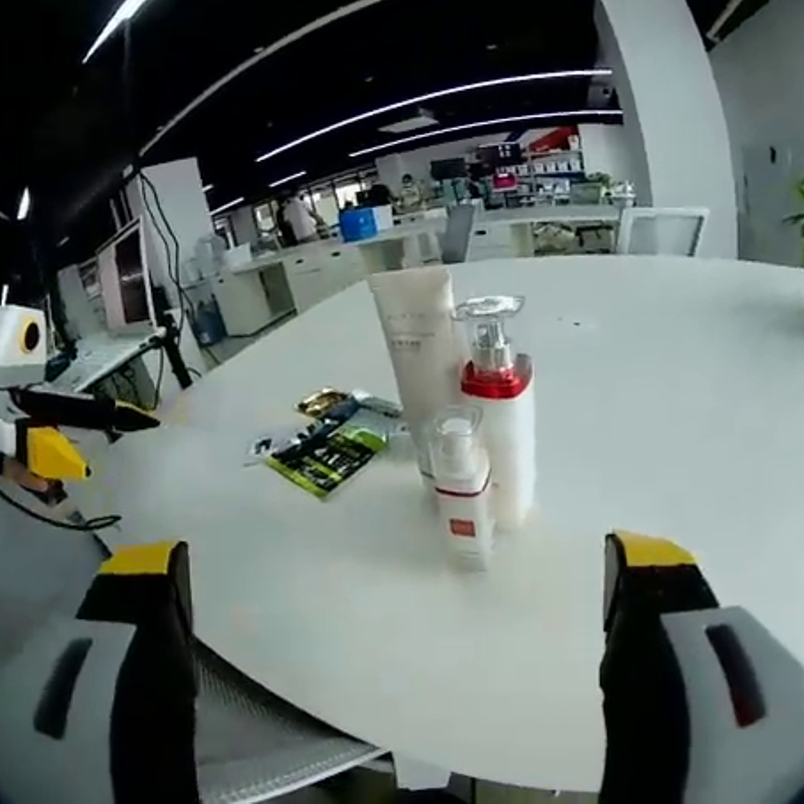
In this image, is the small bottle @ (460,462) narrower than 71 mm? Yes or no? yes
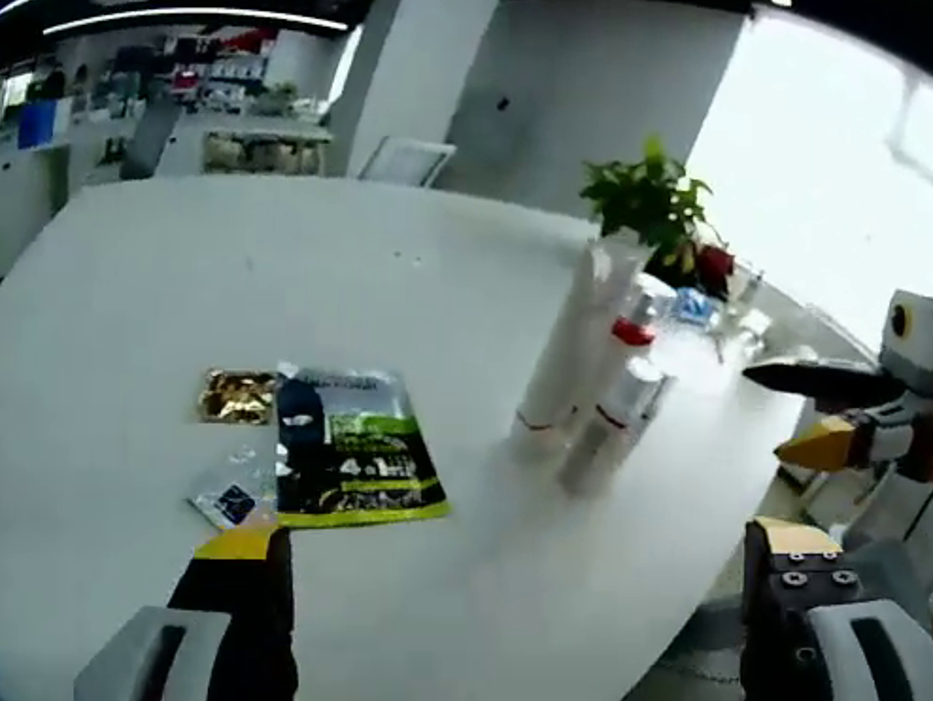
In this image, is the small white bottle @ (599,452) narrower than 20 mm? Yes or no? no
